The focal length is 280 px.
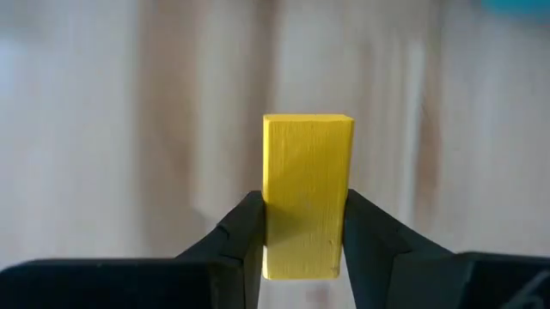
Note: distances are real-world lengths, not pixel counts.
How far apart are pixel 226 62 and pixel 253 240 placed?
119 mm

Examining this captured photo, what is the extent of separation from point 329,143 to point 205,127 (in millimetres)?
98

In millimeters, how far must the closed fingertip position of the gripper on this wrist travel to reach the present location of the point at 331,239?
19

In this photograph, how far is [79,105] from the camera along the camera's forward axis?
166mm

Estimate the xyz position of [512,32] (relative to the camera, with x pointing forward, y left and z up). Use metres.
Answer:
(0.160, -0.137, 0.073)

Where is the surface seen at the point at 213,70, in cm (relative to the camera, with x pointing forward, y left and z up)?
(16.3, 3.7, 5.1)

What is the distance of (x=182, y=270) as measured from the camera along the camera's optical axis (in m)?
0.036

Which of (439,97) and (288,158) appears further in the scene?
(439,97)

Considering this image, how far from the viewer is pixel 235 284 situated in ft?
0.211

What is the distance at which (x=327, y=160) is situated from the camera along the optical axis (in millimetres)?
89

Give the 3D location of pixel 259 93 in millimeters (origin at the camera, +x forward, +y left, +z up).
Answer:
(164, 10, 38)

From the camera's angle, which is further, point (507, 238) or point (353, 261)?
point (507, 238)

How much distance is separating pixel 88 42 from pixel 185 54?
58 mm

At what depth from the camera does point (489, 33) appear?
160mm

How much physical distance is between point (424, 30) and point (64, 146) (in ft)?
0.738

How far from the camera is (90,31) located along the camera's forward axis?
0.162 m

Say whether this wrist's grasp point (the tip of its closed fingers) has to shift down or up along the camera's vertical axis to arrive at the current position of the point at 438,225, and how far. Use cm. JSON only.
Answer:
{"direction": "down", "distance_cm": 2.3}

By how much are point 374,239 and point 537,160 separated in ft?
0.532

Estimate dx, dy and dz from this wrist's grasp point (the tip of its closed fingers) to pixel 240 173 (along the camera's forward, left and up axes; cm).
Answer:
(5.8, 3.2, 0.9)

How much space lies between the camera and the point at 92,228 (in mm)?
171

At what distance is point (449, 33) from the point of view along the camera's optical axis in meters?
0.160

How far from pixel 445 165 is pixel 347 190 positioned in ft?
0.351

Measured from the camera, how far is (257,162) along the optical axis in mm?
167

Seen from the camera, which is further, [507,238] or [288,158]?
[507,238]

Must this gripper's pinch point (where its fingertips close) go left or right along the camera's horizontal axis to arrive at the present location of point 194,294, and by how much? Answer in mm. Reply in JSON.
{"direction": "left", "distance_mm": 22}
